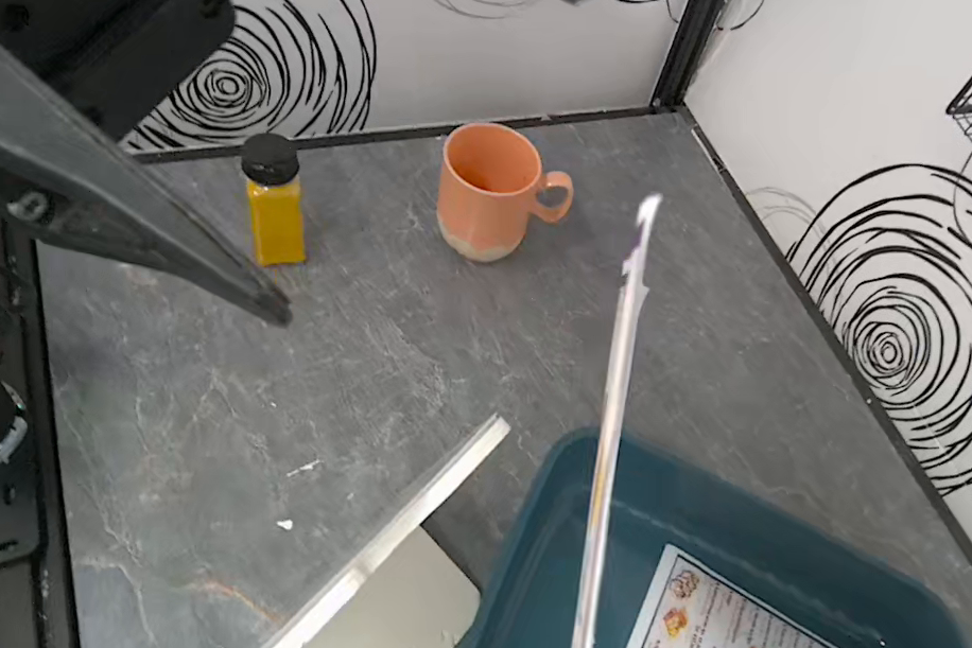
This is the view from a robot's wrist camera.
> Look at the yellow bottle at (267, 151): is the orange mug at (515, 177) to its left or its right in the photo?
right
> Is a finger opening of 10 inches too small for the orange mug at (515, 177)?
No.
